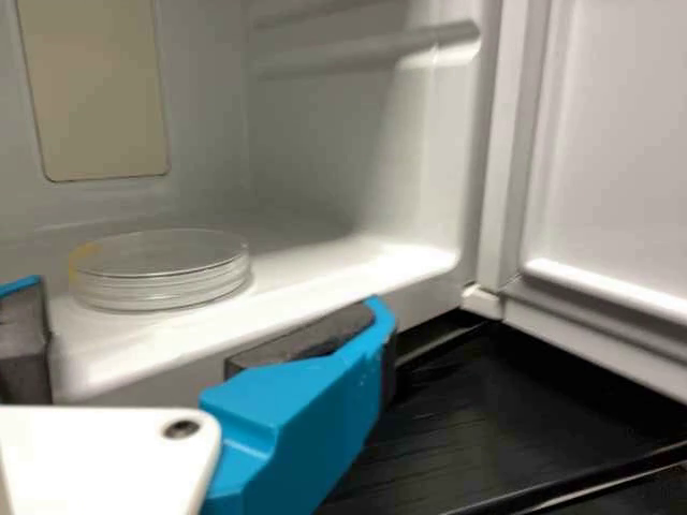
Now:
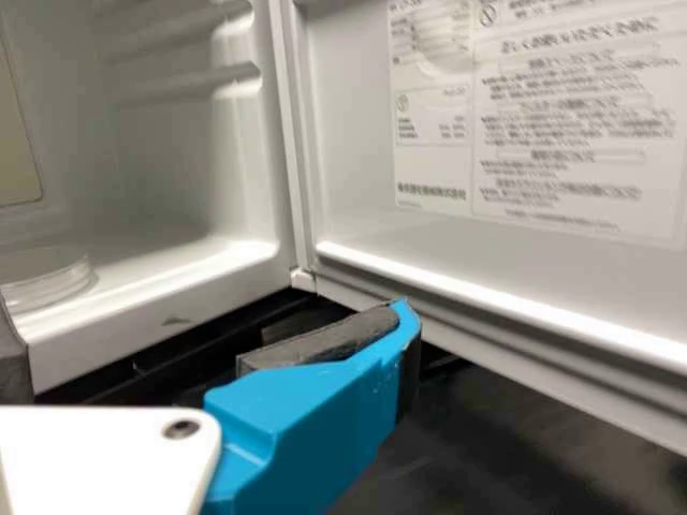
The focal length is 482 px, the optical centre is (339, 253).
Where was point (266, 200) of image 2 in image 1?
[453, 197]
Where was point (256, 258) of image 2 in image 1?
[429, 269]
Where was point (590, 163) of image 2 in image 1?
out of view
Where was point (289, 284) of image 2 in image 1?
[457, 305]
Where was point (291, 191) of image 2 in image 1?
[489, 189]
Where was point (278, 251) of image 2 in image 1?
[457, 263]
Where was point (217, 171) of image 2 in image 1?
[383, 158]
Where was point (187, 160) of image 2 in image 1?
[341, 143]
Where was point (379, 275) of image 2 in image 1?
[645, 314]
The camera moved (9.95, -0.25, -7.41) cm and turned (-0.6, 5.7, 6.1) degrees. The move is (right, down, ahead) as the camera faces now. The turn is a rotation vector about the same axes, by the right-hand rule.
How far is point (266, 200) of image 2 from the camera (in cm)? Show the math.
In image 1: (453, 197)
Lens distortion: small
With the camera's turn undone = (453, 197) rotated by (0.6, -5.7, -6.1) degrees = (397, 184)
Shift in x = 397 − 266 = 131 px
Pixels from centre = 397 − 339 = 58 px
Depth = (focal length × move right − pixels from centre × move ahead) / shift = (482 × 9.95 − 58 × (-7.41)) / 131 = (4795.9 − (-429.78)) / 131 = 5225.68 / 131 = 39.9 cm
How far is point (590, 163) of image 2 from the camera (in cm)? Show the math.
In image 1: out of view, so can't triangulate
Depth by eye ≈ 19.1 cm
